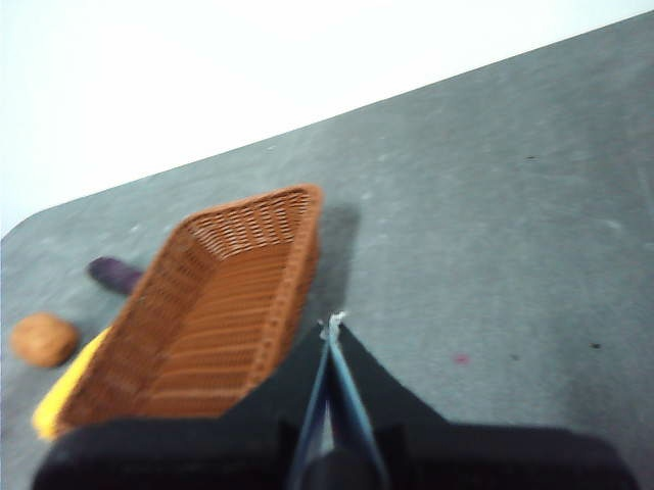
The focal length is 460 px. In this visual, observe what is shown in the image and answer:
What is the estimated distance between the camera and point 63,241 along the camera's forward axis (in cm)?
82.5

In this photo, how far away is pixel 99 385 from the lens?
1.332ft

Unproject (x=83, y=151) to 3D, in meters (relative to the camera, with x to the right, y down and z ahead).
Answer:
(-0.494, -0.181, 0.909)

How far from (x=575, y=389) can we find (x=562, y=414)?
2.0 centimetres

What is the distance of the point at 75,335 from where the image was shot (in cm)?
54.9

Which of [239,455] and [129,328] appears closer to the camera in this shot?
[239,455]

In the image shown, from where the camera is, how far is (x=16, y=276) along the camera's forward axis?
787 mm

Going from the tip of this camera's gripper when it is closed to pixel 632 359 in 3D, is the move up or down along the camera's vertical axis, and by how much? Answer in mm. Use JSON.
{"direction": "down", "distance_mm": 48}

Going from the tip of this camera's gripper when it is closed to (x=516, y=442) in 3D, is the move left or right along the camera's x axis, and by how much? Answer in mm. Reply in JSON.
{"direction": "right", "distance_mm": 22}

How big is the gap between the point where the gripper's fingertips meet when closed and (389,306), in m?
0.279

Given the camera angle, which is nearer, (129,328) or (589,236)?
(589,236)

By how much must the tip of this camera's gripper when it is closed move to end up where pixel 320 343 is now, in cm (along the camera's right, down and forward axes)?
(-0.3, -0.2, -2.3)

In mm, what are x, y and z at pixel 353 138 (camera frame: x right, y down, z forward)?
(27, -159, 694)

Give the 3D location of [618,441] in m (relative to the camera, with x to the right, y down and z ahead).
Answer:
(0.162, 0.113, 0.264)

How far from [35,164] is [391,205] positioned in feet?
2.644

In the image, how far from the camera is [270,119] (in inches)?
31.99

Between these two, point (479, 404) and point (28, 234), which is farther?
point (28, 234)

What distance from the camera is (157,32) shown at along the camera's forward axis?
28.94 inches

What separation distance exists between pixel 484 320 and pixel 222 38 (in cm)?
60.8

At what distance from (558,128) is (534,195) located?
0.118 meters

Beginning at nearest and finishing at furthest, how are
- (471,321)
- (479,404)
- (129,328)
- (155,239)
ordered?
1. (479,404)
2. (471,321)
3. (129,328)
4. (155,239)

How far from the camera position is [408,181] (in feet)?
1.803

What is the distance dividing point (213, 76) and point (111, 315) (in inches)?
16.68

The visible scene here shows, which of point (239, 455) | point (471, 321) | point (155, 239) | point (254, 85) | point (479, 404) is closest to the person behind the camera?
point (239, 455)

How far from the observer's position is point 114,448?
0.173 ft

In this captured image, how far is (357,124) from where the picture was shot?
727mm

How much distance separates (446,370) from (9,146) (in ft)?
3.213
